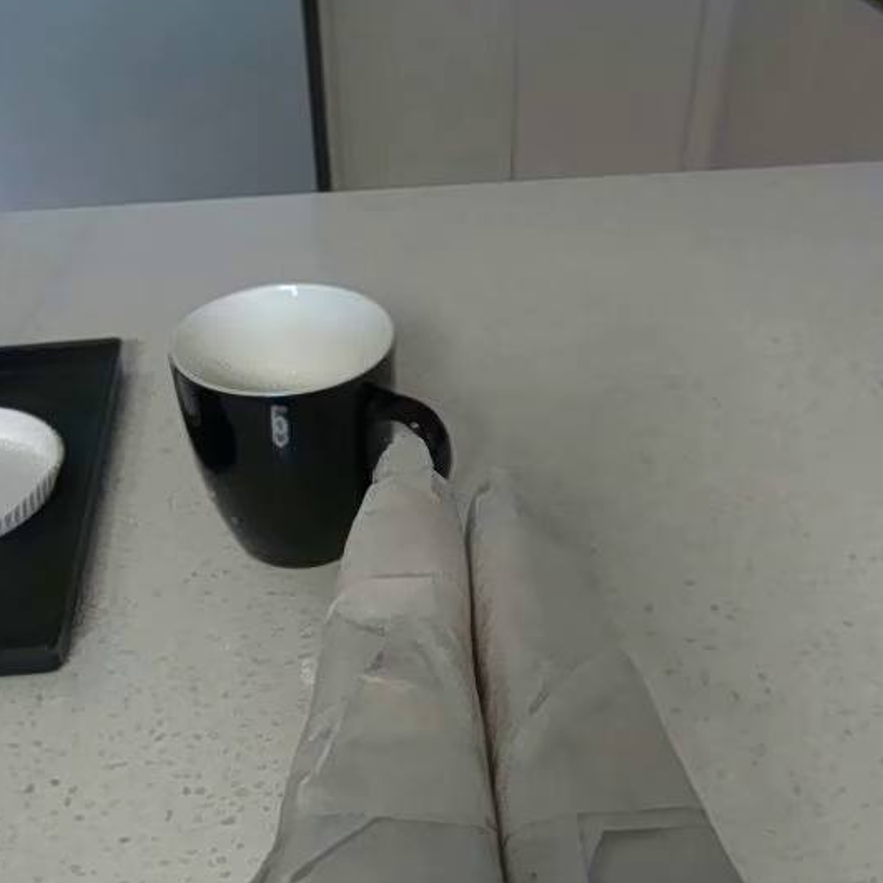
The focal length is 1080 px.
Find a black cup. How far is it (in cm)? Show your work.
Location: (286, 464)
Edge pixels: (201, 467), (392, 370)
Apparent size = √((392 - 201)² + (467 - 370)²) = 214 px
Real size ≈ 7.8 cm
Distance = focal length × real size / apparent size = 1080 × 7.8 / 214 = 39.4 cm
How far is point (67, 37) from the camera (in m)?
1.493
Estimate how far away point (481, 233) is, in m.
0.627
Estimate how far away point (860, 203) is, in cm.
63.6
